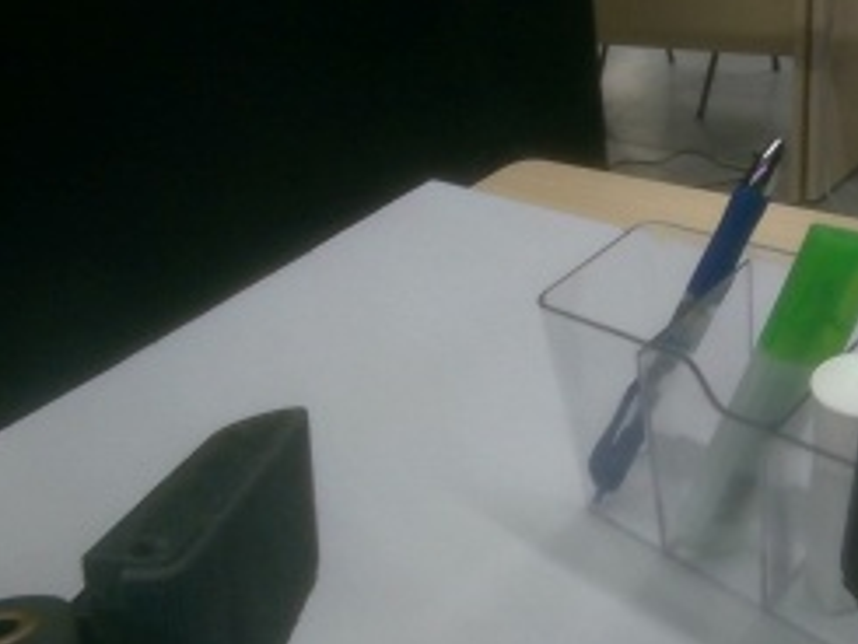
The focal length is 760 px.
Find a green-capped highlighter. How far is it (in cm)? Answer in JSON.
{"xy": [842, 253], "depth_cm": 21.1}
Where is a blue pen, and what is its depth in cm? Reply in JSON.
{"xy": [621, 439], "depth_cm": 26.1}
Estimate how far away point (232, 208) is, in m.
0.953
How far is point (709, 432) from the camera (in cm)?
22.2
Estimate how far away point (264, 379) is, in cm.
43.6
